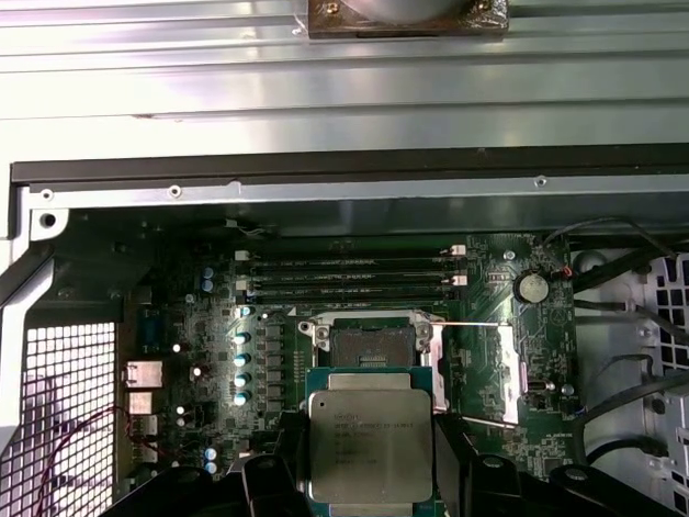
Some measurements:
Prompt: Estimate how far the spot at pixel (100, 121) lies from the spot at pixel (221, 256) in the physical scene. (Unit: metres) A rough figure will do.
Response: 0.15 metres

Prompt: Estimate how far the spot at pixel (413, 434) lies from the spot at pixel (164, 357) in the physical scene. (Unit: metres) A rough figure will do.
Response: 0.20 metres

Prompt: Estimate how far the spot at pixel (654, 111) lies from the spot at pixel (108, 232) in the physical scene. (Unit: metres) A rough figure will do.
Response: 0.39 metres

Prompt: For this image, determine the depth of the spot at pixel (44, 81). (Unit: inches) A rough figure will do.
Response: 14 inches

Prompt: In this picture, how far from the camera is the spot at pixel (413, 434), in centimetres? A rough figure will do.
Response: 15 centimetres

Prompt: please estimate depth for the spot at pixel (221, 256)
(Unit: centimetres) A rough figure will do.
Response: 31 centimetres

